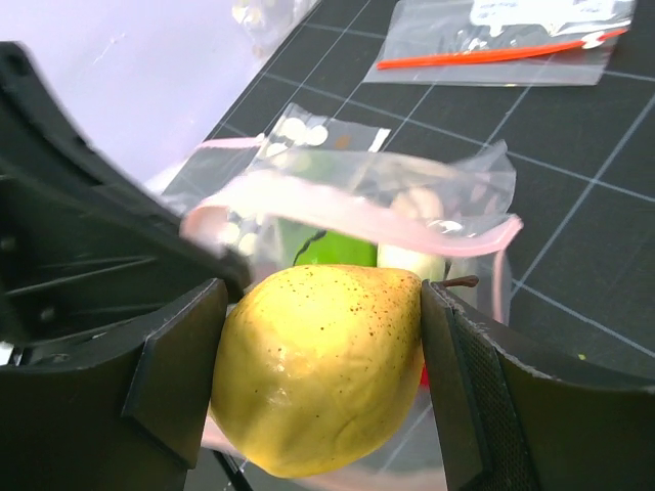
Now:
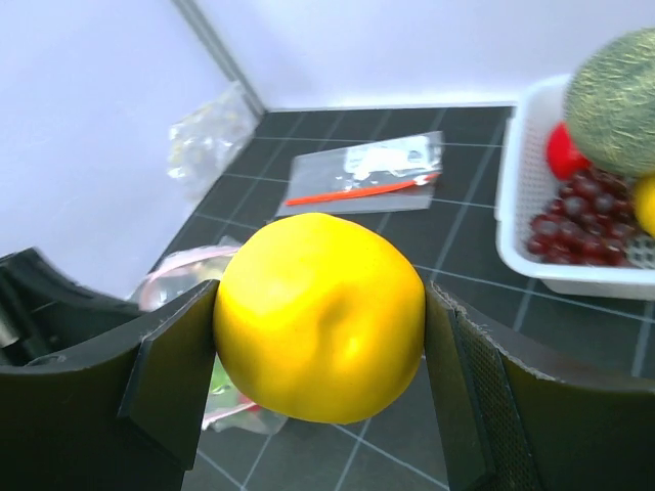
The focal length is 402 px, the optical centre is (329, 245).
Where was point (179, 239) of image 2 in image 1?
[242, 102]
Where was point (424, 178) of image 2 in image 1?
[598, 37]
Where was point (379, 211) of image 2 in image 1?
[513, 84]
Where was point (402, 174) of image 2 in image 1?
[560, 31]
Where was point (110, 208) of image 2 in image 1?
[163, 54]
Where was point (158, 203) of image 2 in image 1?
[220, 55]
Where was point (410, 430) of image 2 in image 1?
hidden
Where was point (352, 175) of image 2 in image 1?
[481, 29]
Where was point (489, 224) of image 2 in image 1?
out of view
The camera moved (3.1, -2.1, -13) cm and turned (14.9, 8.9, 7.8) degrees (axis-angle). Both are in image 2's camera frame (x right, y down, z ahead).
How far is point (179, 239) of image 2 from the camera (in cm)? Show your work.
In image 1: (242, 102)
Lens distortion: small
Corrected for the turn = (242, 102) rotated by (-14.9, -8.9, -7.8) degrees = (168, 225)
Parallax in y = 225 - 239 = -14 px
Pixels from centre = 225 - 245 = -20 px
Depth = (focal length · move down - pixels from centre · move ahead) / parallax = (402 · (-2.1) - (-20) · (-13)) / (-14) = (-844.2 - 260) / (-14) = -1104.2 / (-14) = 78.9 cm
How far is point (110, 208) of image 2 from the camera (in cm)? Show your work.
In image 1: (163, 54)
Lens distortion: small
Corrected for the turn = (163, 54) rotated by (-14.9, -8.9, -7.8) degrees = (83, 188)
Parallax in x = 83 - 110 = -27 px
Pixels from centre = 83 - 329 = -246 px
Depth = (focal length · move right - pixels from centre · move ahead) / parallax = (402 · 3.1 - (-246) · (-13)) / (-27) = (1246.2 - 3198) / (-27) = -1951.8 / (-27) = 72.3 cm
